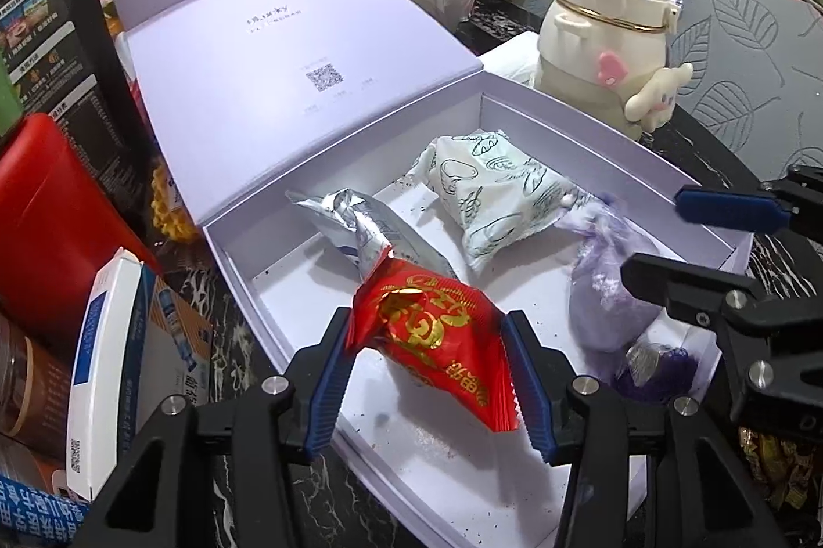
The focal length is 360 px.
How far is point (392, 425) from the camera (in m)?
0.15
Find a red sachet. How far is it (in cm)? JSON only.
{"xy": [435, 324], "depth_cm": 10.2}
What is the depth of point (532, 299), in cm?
18.8
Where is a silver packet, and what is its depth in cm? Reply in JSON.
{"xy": [358, 222], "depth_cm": 16.9}
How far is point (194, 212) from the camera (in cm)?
15.9
